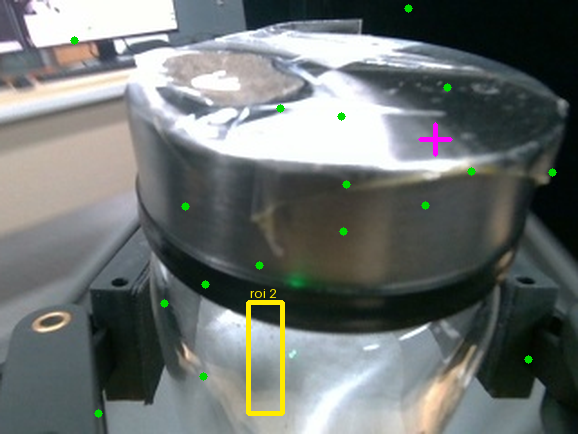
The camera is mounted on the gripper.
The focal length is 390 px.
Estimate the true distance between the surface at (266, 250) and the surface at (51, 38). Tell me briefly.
The distance is about 204.3 centimeters.
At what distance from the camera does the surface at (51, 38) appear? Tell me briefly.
Maybe 163.4 centimeters.
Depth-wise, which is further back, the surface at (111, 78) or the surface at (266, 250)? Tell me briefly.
That would be the surface at (111, 78).
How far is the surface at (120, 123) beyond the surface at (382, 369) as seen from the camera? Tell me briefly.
130.7 centimeters, approximately.
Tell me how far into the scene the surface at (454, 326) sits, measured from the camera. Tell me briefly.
Close to 6.6 centimeters.
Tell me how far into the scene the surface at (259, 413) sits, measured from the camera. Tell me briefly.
About 6.9 centimeters from the camera.
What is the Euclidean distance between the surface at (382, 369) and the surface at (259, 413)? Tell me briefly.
I get 2.3 centimeters.
